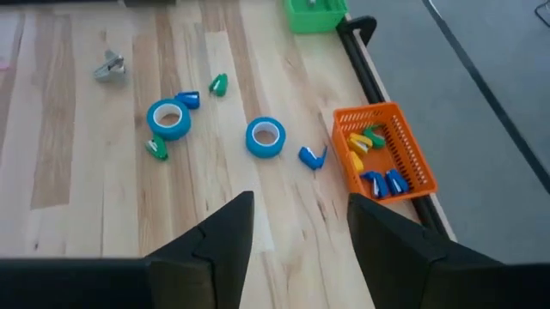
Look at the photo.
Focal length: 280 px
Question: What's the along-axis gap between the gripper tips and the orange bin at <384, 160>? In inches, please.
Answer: 13.0 inches

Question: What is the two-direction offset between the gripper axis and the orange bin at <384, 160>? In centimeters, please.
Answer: 16.8 centimeters to the right, 11.3 centimeters down

